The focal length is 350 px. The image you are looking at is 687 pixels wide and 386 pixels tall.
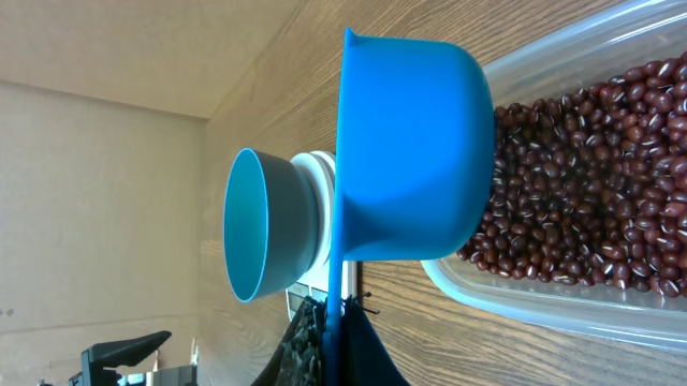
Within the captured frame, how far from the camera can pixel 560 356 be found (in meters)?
0.198

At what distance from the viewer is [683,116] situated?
0.134m

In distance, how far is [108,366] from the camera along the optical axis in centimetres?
40.0

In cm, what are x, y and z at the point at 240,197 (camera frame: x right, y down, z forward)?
(-12.9, 0.8, 45.1)

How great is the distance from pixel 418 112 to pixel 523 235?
124 millimetres

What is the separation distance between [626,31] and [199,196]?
1106mm

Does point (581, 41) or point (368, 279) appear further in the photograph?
point (368, 279)

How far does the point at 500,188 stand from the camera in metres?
0.189

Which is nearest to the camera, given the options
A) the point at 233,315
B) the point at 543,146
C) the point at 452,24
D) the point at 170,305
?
the point at 543,146

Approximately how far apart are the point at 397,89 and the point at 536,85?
107mm

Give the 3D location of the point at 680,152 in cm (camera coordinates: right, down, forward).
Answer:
(13.5, -1.5, 13.7)

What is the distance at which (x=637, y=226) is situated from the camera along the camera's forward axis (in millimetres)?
148

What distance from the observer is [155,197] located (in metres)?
1.006

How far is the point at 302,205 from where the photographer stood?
1.118 feet

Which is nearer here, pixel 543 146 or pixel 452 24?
pixel 543 146

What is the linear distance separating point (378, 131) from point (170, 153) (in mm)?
1065

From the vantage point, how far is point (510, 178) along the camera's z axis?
0.610ft

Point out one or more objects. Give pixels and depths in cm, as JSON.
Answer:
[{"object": "beans", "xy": [581, 182], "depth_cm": 16.7}, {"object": "scoop", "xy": [413, 150], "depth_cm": 9.2}]
